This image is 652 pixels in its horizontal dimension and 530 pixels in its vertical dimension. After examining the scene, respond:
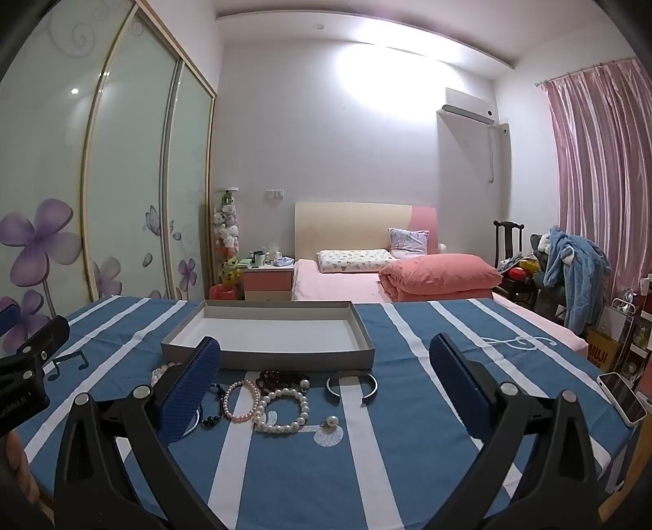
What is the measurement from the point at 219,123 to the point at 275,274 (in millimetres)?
1681

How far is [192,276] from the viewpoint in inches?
77.20

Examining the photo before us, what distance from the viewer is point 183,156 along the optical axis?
5.487 feet

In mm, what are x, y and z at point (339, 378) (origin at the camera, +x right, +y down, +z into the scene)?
(19, 157, 325)

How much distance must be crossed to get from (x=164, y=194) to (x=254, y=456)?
1763mm

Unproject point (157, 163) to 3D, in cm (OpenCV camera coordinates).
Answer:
(-114.1, -68.7, 131.8)

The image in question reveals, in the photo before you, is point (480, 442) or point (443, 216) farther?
point (443, 216)

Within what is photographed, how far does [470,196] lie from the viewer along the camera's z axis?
8.307ft

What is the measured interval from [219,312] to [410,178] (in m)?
2.45

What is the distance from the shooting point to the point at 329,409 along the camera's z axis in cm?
26.2

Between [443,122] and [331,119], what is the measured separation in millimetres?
1306

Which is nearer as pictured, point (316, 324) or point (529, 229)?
point (316, 324)

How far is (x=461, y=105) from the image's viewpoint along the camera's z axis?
2152 mm

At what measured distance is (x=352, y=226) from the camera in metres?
2.41

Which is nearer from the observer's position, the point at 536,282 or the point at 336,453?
the point at 336,453

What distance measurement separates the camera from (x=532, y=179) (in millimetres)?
2021

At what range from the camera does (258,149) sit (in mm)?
2255

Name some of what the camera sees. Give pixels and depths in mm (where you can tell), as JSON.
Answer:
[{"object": "open silver cuff", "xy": [351, 387], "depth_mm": 303}, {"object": "flat gray box", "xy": [269, 359], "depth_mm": 324}, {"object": "white pearl bracelet", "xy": [283, 410]}, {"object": "single pearl earring", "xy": [331, 422], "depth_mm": 235}, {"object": "phone", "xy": [622, 398]}]
